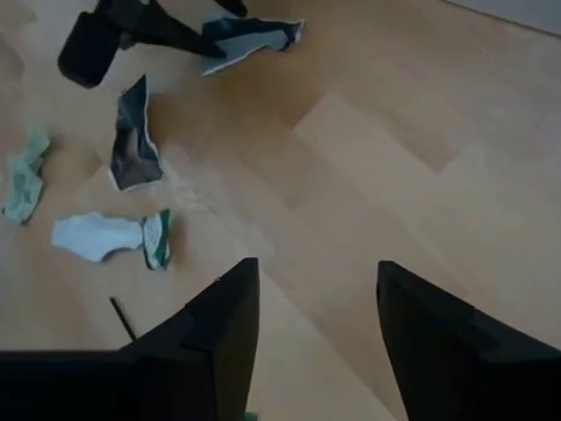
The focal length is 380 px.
The estimated depth of point (415,163) from the camera is two hundred sixty-four millimetres.
Between point (379,352) and point (43,91), the one more in the foreground is point (379,352).
Point (181,246) lies at a distance from point (379,352) of about one hundred sixty-three millimetres.
Of point (383,381) and point (181,246), the camera is closer to point (383,381).
In this image, the depth of point (300,208) is roughly two hundred seventy-eight millimetres.
Looking through the camera, point (409,184) is about two hundred sixty-two millimetres away.
The direct distance between point (409,184) and point (300,208) works out to seventy-eight millimetres.
